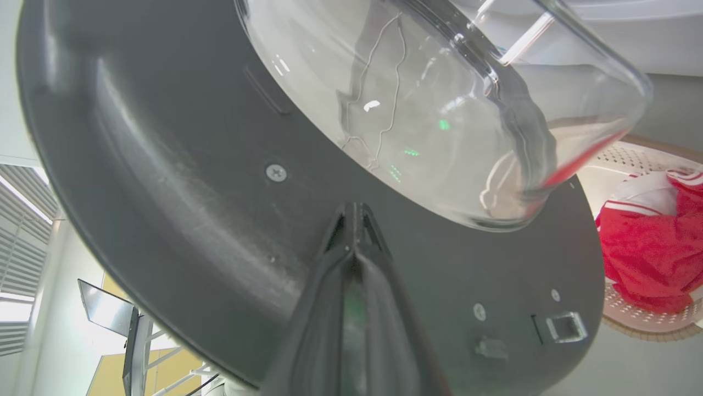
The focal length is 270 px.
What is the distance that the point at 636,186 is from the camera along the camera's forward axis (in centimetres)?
38.3

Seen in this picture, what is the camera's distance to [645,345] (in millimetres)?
407

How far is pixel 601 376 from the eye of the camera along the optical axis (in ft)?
1.462

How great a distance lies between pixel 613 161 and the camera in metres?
0.414

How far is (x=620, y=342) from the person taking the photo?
17.11 inches

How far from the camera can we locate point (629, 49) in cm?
33.9
